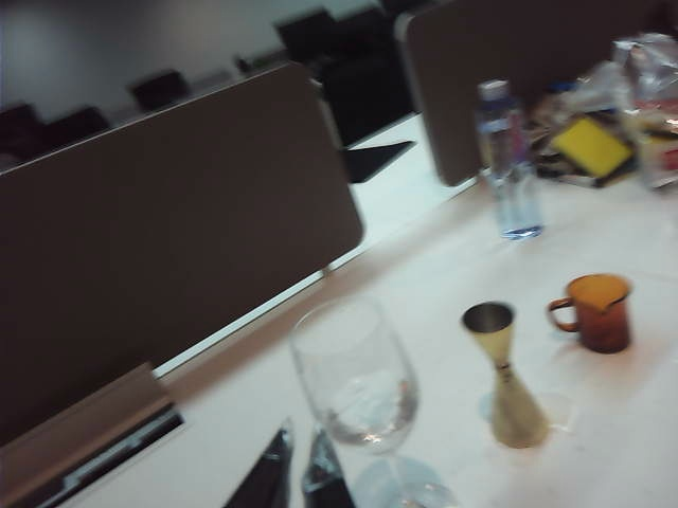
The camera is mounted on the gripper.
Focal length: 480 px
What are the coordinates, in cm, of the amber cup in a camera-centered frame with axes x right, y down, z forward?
(24.8, 4.0, 48.3)
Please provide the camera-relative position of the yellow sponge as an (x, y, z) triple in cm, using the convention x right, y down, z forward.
(39.7, -19.0, 81.0)
